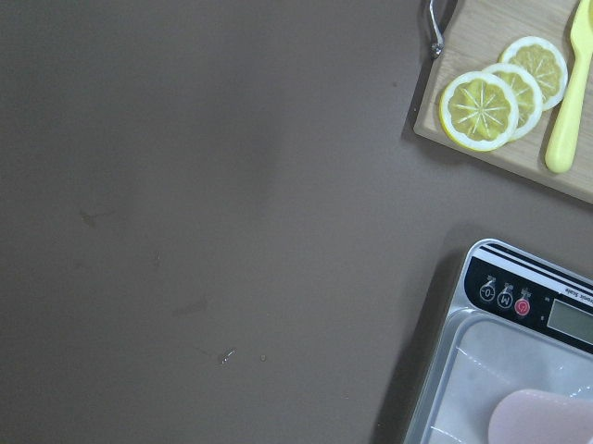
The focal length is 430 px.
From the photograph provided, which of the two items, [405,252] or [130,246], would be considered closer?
[130,246]

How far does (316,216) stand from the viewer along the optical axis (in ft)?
1.018

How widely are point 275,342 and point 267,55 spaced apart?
20.6cm

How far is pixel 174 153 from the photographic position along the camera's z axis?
297mm

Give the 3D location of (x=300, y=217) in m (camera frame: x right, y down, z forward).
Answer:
(0.003, -0.005, 0.308)

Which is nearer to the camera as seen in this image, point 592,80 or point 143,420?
point 143,420

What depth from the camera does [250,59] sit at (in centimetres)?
30.9

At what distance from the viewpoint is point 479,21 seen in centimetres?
32.3

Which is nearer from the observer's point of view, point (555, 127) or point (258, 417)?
point (258, 417)

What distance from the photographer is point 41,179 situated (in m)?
0.281

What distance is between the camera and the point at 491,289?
30.6cm

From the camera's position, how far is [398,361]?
31.4cm

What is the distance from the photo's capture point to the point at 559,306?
0.315 m

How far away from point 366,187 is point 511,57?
0.146 meters

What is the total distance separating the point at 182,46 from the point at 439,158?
20.4 centimetres

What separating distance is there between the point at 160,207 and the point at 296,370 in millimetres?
146

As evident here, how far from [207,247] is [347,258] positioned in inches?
3.95

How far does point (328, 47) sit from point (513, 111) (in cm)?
14.2

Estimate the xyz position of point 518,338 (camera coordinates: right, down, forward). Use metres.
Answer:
(0.150, 0.077, 0.291)

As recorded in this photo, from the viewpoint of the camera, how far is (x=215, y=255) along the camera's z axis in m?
0.297

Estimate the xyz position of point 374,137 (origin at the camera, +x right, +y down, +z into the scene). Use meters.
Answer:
(0.058, -0.065, 0.321)
